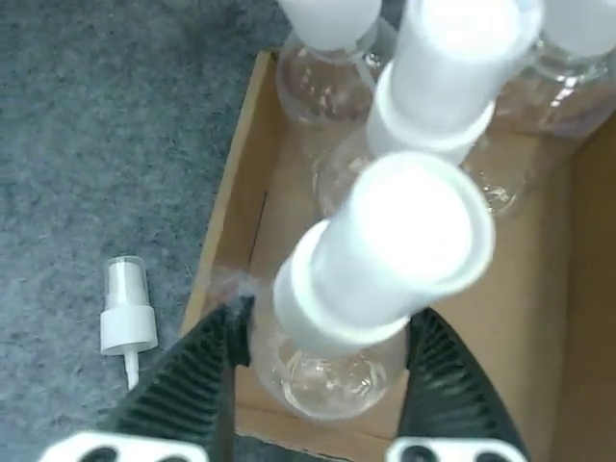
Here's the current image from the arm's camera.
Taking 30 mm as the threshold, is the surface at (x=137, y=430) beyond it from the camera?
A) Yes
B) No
A)

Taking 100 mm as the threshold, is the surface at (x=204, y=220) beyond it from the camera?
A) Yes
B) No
A)

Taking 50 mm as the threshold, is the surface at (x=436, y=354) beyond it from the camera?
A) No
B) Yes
B)

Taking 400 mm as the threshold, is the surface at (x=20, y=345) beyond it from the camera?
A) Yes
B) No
B)

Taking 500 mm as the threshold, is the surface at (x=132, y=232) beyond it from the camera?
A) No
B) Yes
A)

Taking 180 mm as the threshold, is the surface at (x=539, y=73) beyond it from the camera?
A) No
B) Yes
A)

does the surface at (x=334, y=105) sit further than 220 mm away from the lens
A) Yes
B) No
B)

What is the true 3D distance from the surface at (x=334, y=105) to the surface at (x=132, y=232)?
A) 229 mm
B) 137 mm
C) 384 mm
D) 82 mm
B)

